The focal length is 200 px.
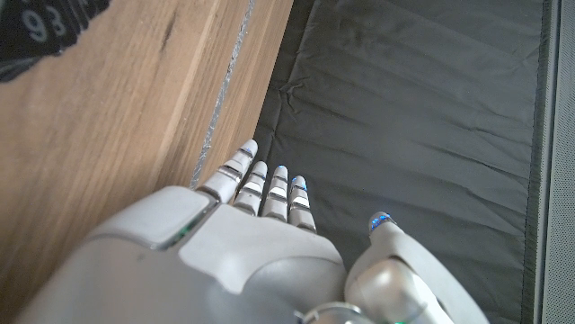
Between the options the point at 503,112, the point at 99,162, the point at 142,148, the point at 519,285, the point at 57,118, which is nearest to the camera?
the point at 57,118

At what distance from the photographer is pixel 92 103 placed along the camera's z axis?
0.11 m

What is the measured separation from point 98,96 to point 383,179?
57.9cm

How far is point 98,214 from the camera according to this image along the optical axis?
13.2cm

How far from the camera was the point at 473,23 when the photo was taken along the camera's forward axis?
654mm

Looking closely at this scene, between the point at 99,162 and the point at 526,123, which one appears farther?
the point at 526,123

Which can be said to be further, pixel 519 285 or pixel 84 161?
pixel 519 285

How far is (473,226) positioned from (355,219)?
34.0 centimetres

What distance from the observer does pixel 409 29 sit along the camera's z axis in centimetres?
63.3

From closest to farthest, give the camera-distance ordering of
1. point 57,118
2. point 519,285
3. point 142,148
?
1. point 57,118
2. point 142,148
3. point 519,285

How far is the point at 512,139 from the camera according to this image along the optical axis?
2.011 feet

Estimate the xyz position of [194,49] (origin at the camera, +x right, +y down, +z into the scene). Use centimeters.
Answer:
(-9.0, -10.3, 18.9)

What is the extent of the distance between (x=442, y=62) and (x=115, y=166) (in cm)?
82.9

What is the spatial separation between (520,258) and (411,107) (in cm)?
48.7

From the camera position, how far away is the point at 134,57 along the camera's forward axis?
12.8cm

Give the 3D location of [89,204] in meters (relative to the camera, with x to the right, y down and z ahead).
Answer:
(-0.124, 0.020, 0.124)

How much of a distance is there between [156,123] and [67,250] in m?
0.09

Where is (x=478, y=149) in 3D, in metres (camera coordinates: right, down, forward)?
(0.557, -0.053, 0.597)

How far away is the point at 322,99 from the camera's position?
1.887 ft

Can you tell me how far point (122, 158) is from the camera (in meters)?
0.14

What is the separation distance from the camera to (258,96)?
47.8 centimetres

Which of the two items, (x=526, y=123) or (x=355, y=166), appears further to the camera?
(x=526, y=123)

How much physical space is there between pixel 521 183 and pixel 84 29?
36.53 inches
